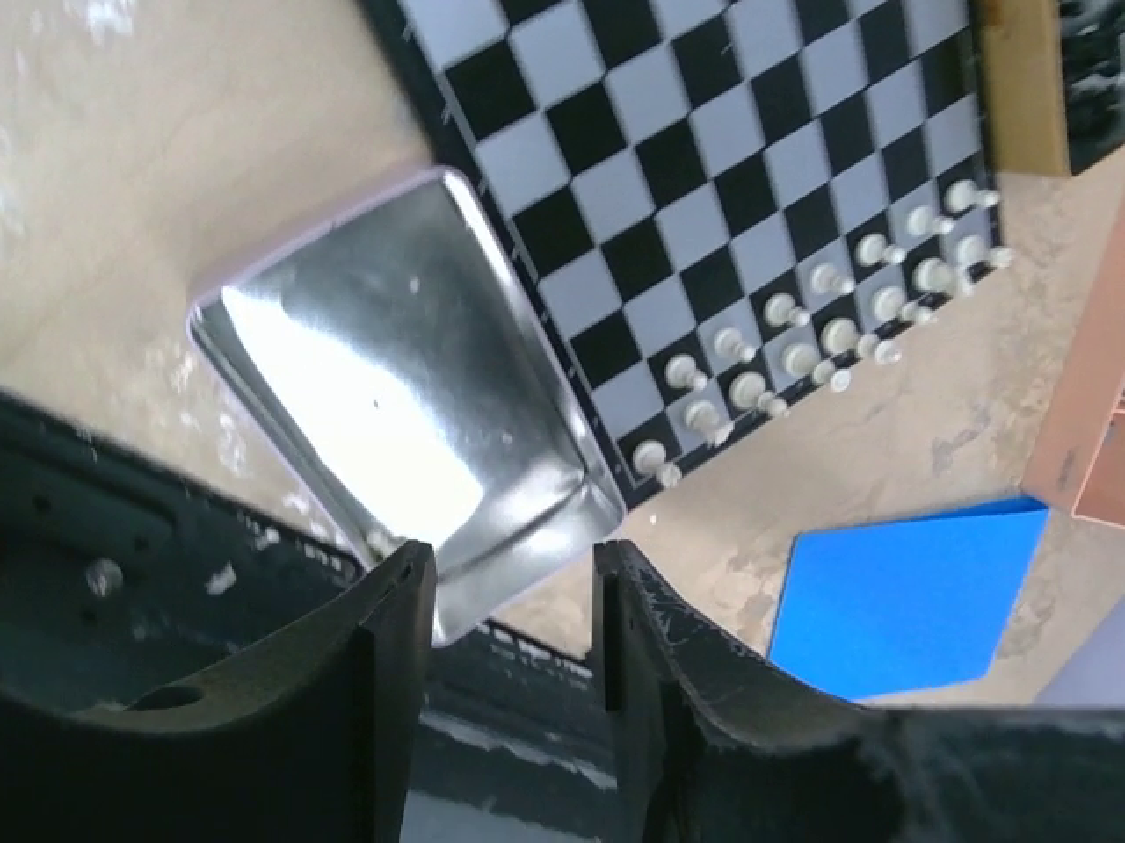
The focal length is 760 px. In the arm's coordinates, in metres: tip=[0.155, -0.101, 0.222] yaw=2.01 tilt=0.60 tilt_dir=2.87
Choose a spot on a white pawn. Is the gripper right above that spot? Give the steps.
White pawn: pixel (783, 311)
Spot straight below the gripper: (344, 318)
Error right in the picture ~ 0.217 m
Error up in the picture ~ -0.013 m
Picture right, in the arm's axes = (cos(yaw), sin(yaw)) = (cos(2.01), sin(2.01)) = (-0.425, 0.905)
Picture up, in the arm's axes = (-sin(yaw), cos(yaw)) = (-0.905, -0.425)
Move = error right * picture right + error up * picture up = 0.217 * (-0.425, 0.905) + (-0.013) * (-0.905, -0.425) = (-0.080, 0.202) m
Target = tip + move = (0.155, -0.101) + (-0.080, 0.202) = (0.075, 0.101) m
Length of the move = sqrt((-0.080)**2 + 0.202**2) = 0.217 m
Lined up (within 0.02 m)? 0.217 >= 0.02, so no
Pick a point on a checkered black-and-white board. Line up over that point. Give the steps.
Checkered black-and-white board: pixel (693, 139)
Spot straight below the gripper: (344, 318)
Error right in the picture ~ 0.157 m
Error up in the picture ~ 0.072 m
Picture right, in the arm's axes = (cos(yaw), sin(yaw)) = (cos(2.01), sin(2.01)) = (-0.425, 0.905)
Picture up, in the arm's axes = (-sin(yaw), cos(yaw)) = (-0.905, -0.425)
Move = error right * picture right + error up * picture up = 0.157 * (-0.425, 0.905) + 0.072 * (-0.905, -0.425) = (-0.132, 0.111) m
Target = tip + move = (0.155, -0.101) + (-0.132, 0.111) = (0.023, 0.010) m
Length of the move = sqrt((-0.132)**2 + 0.111**2) = 0.172 m
Lined up to begin with (within 0.02 m)? 0.172 >= 0.02, so no
